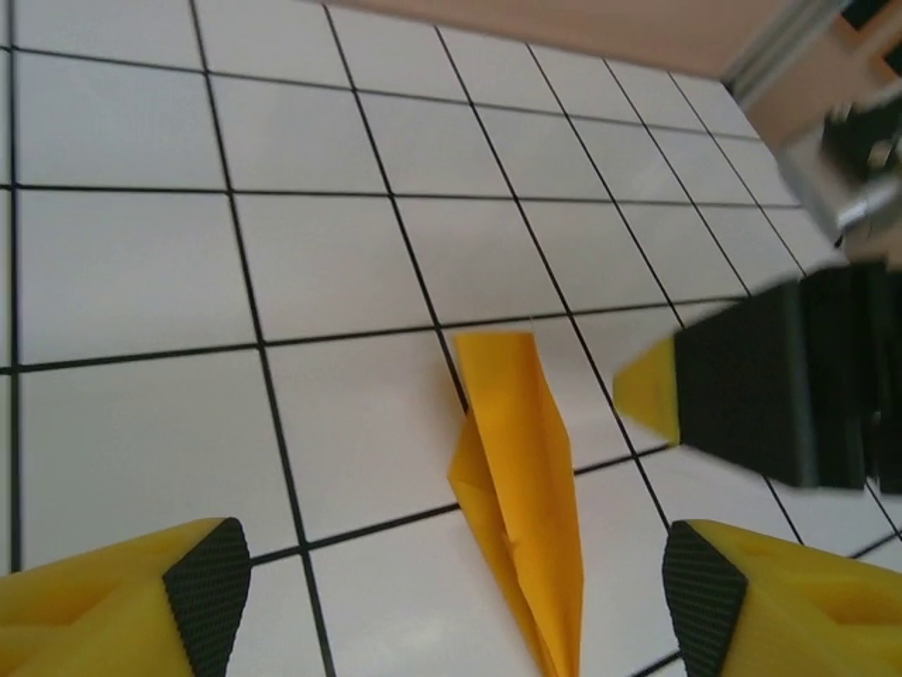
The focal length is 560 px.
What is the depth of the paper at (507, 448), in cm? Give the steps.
True span ≈ 15.2 cm
Edges: (495, 333), (529, 646)
Span in the image = √((529 - 495)² + (646 - 333)²) = 315 px
Distance from the camera = focal length × true span / span in the image = 560 × 15.2 / 315 = 27.0 cm
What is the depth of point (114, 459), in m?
0.227
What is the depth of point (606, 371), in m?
0.359
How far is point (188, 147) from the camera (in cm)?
32.0
